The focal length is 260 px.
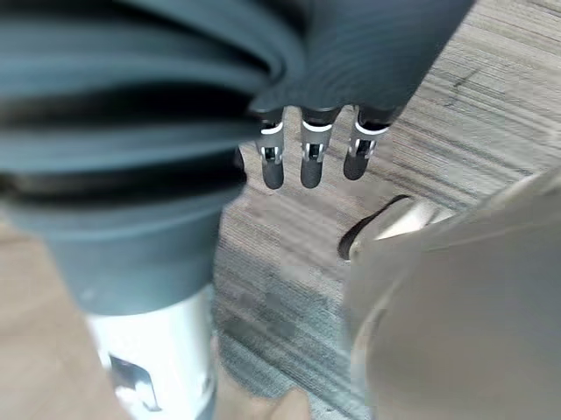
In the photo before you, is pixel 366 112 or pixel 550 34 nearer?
pixel 366 112

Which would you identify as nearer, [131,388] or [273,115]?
[131,388]

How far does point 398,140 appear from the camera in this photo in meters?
0.550

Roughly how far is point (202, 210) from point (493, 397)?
135 mm

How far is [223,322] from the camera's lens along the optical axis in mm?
648

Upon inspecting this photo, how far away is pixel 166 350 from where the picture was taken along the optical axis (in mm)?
75

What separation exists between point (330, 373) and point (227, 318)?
0.263 metres

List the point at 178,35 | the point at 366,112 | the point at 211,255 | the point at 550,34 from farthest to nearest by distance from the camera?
the point at 550,34 > the point at 366,112 > the point at 211,255 > the point at 178,35

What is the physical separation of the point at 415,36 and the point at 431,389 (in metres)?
0.147

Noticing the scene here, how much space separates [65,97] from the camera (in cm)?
4.3

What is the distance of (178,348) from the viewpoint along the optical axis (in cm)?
7.6

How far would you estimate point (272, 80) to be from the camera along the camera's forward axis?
6.2 cm

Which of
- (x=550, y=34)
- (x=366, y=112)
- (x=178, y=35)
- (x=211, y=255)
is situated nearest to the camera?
(x=178, y=35)

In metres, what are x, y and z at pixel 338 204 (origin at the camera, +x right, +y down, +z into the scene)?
(0.143, -0.036, 0.582)

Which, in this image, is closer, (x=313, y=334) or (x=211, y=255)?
(x=211, y=255)

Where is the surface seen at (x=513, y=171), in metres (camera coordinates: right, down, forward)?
(0.448, -0.092, 0.493)

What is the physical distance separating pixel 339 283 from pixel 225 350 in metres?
0.323

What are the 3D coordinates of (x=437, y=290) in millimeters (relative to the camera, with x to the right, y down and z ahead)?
(96, 41, 155)

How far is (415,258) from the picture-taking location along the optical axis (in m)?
0.189

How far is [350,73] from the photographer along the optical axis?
7.1 centimetres

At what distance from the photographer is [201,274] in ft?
0.239

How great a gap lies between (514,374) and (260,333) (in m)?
0.574

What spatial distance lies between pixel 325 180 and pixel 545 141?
0.404m
